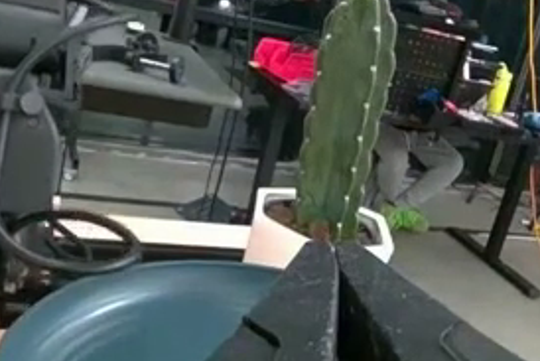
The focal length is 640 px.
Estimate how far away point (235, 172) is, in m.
3.456
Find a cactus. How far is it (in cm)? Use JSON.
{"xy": [355, 66], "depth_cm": 53.9}
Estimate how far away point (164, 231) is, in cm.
79.7
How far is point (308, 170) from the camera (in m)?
0.580
